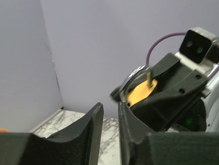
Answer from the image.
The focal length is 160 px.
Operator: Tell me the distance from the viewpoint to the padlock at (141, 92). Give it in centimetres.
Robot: 16.3 cm or so.
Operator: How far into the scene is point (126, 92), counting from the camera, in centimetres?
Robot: Estimated at 15.4 cm.
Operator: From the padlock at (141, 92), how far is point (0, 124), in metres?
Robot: Roughly 0.767 m.
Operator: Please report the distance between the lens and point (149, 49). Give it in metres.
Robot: 0.680 m.
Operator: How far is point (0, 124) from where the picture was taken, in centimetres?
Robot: It's about 70.8 cm away.
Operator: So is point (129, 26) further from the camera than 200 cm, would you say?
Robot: no
